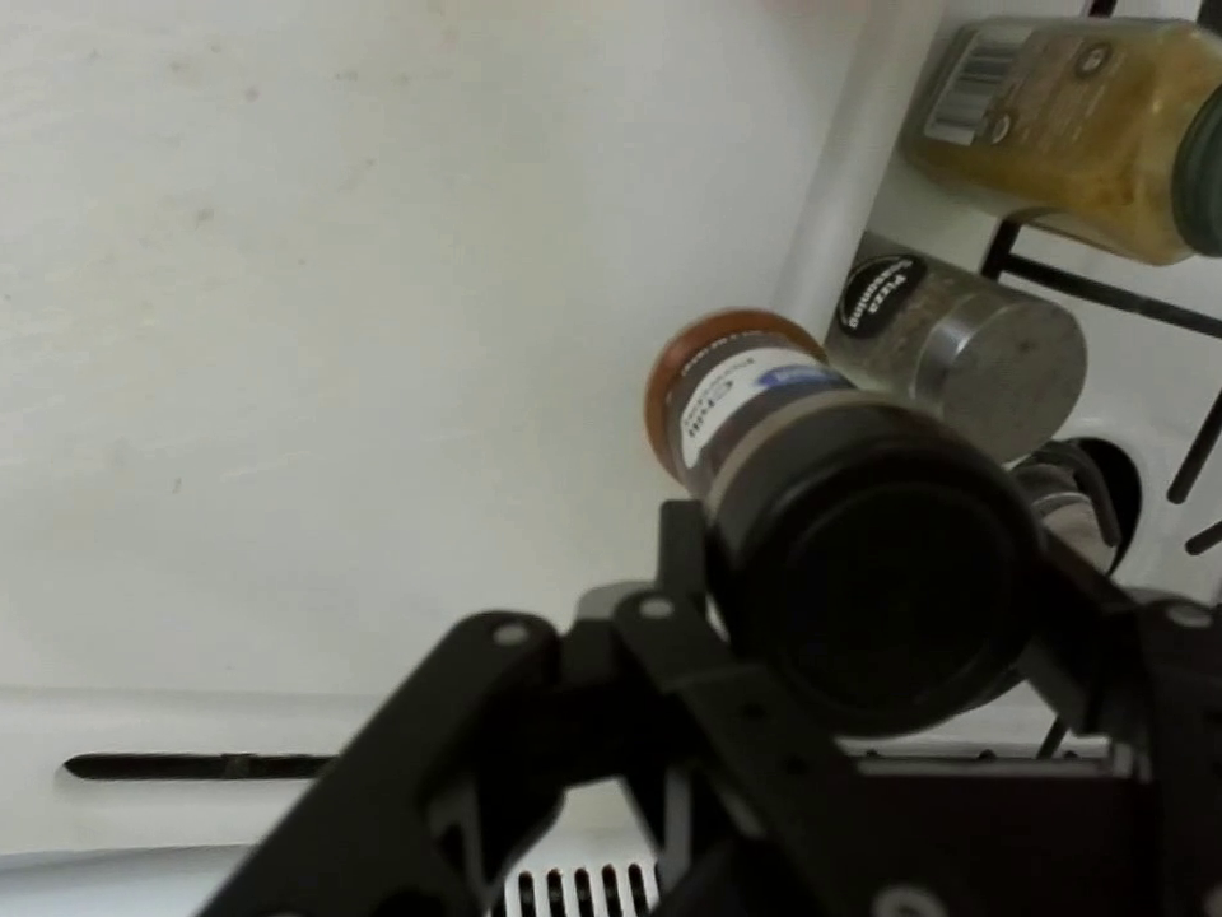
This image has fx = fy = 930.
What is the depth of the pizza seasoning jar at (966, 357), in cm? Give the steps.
True span ~ 7.1 cm
Endpoints: (836, 304), (1075, 402)
Span in the image = sqrt((1075 - 836)**2 + (402 - 304)**2) = 258 px
Depth = focal length * true span / span in the image = 930 * 7.1 / 258 = 25.6 cm
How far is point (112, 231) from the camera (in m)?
0.199
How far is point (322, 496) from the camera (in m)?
0.239
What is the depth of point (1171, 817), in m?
0.079
